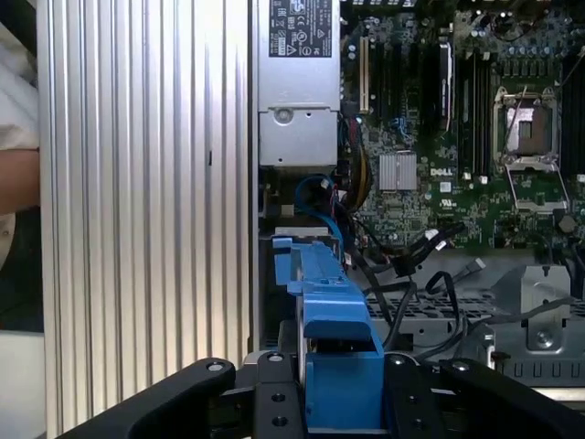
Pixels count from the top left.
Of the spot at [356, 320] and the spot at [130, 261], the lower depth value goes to the spot at [356, 320].
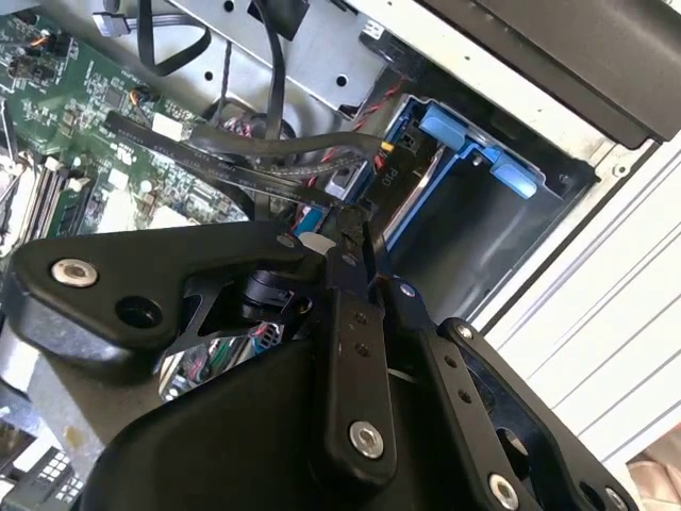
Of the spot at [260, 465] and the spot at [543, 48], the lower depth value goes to the spot at [260, 465].
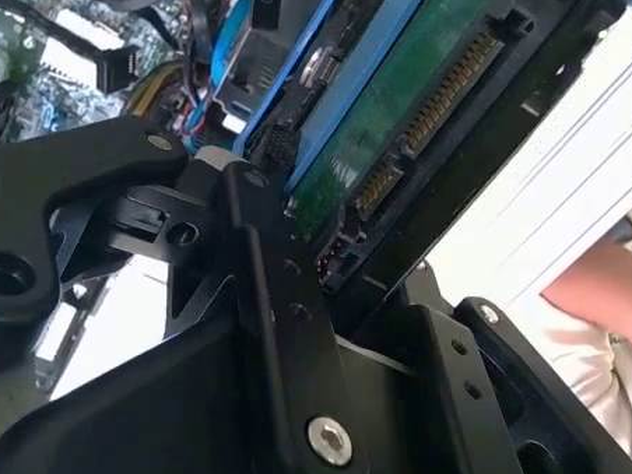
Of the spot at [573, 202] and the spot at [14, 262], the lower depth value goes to the spot at [14, 262].
